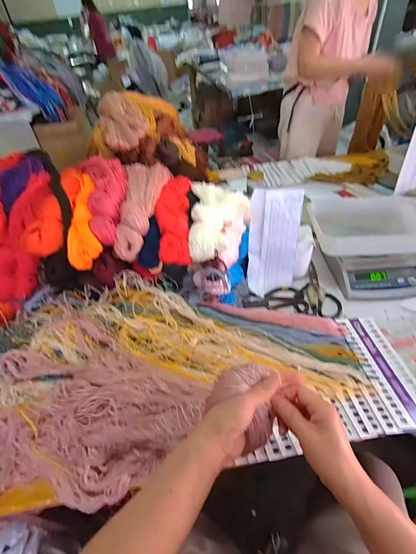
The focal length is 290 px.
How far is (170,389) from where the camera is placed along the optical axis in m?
0.517

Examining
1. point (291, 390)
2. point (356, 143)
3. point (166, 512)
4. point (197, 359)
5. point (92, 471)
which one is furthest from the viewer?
point (356, 143)

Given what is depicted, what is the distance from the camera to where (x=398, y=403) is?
1.690 ft

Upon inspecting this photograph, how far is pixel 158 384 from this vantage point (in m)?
0.521

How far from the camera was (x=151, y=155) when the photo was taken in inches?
37.10

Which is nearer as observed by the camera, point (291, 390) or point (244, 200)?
point (291, 390)

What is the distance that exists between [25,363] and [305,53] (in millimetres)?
1432

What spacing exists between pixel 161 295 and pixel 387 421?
47.7 centimetres

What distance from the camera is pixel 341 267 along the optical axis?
73.9 cm

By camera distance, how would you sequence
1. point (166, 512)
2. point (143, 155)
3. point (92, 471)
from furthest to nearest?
point (143, 155) → point (92, 471) → point (166, 512)

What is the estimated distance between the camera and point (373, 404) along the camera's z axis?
517mm

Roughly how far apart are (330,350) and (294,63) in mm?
1226

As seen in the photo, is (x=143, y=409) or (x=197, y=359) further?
(x=197, y=359)

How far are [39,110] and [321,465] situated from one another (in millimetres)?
2510

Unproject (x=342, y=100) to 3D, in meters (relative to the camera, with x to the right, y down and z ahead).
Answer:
(0.611, -0.803, 1.333)

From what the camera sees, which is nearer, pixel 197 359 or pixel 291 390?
pixel 291 390

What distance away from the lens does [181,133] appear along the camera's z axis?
1.057 meters

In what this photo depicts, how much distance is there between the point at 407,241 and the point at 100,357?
73.6cm

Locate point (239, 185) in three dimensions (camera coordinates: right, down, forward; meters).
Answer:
(0.133, -0.391, 1.251)

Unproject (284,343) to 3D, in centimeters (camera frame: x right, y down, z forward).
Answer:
(15.6, 13.6, 59.6)

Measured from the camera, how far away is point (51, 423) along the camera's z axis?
0.504m

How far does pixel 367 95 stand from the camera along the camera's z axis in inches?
48.64

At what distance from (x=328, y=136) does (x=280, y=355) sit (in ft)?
4.191
